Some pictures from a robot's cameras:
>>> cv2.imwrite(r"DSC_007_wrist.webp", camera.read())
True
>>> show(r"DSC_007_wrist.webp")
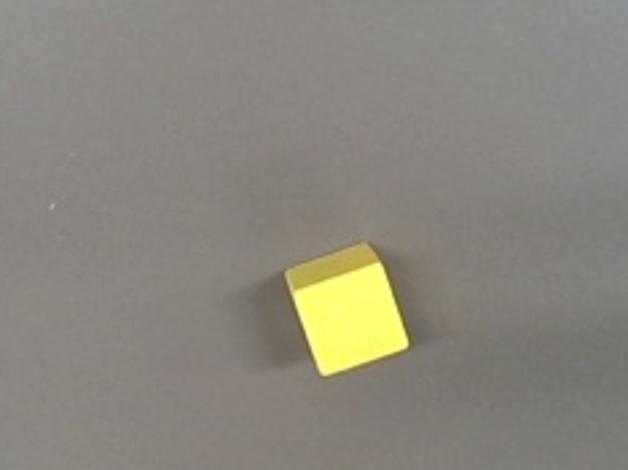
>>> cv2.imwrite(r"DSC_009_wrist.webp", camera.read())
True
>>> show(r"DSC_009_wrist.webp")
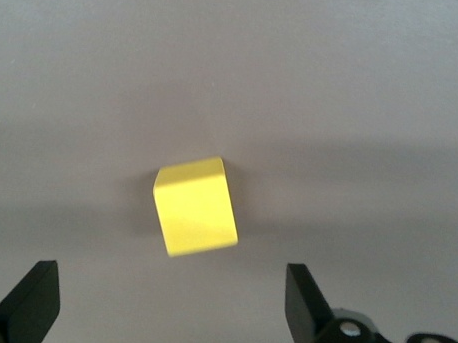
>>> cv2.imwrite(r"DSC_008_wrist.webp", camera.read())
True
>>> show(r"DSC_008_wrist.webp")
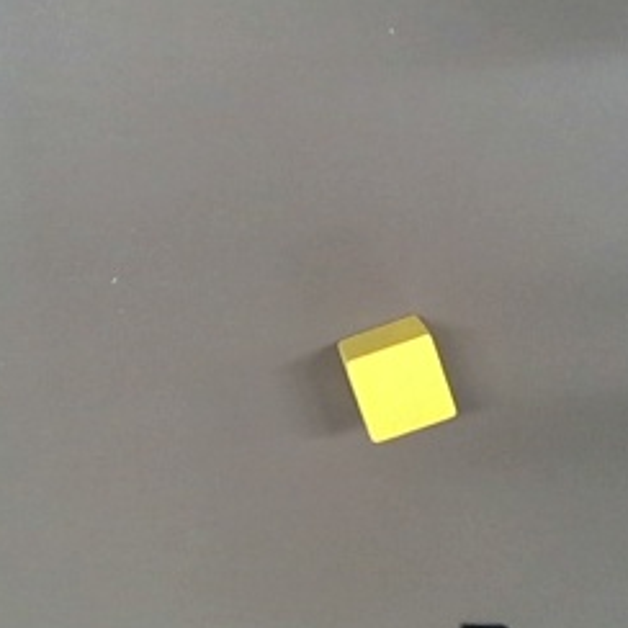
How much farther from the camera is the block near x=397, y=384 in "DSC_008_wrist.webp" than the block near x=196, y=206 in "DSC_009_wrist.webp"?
11.1 inches
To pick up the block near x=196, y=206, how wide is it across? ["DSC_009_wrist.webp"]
about 2.0 inches
